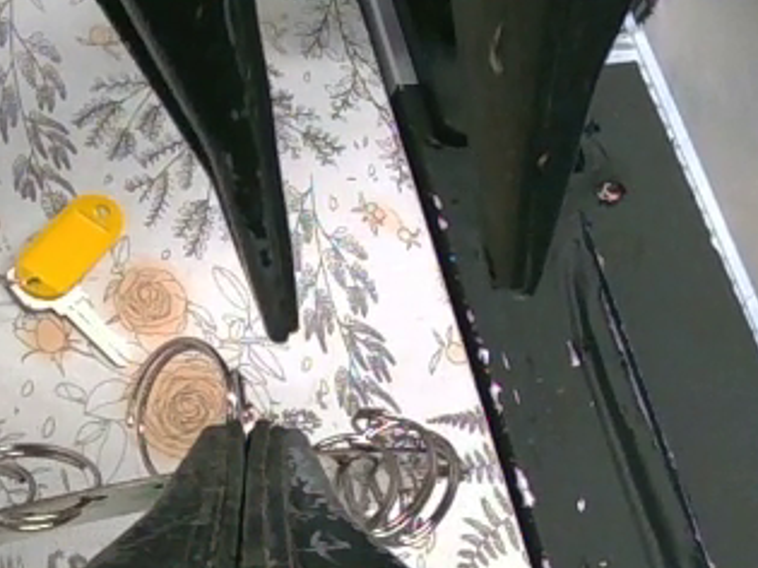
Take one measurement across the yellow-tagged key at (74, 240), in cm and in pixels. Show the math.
Real span ≈ 4.8 cm
Endpoints: (24, 291), (114, 201)
Span in pixels = √((114 - 24)² + (291 - 201)²) = 127 px
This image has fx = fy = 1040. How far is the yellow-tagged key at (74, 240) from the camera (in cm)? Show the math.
Depth = focal length × real span / span in pixels = 1040 × 4.8 / 127 = 39.3 cm
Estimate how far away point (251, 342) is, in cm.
37.3
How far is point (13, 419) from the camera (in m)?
0.344
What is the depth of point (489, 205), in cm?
16.3
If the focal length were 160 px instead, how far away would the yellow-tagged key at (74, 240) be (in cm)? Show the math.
Depth = focal length × real span / span in pixels = 160 × 4.8 / 127 = 6.0 cm
